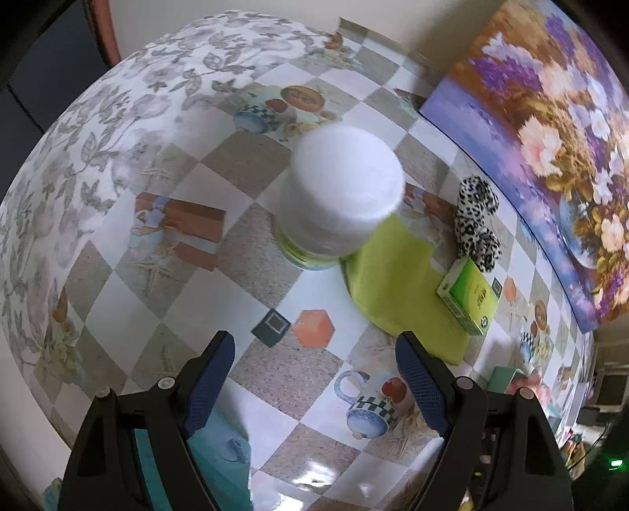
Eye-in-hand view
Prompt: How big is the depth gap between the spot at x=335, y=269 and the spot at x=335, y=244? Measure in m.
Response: 0.075

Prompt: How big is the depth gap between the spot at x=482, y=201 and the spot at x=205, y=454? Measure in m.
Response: 0.100

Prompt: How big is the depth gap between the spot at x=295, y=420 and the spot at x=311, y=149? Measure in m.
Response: 0.072

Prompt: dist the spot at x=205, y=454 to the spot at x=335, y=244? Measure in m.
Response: 0.129

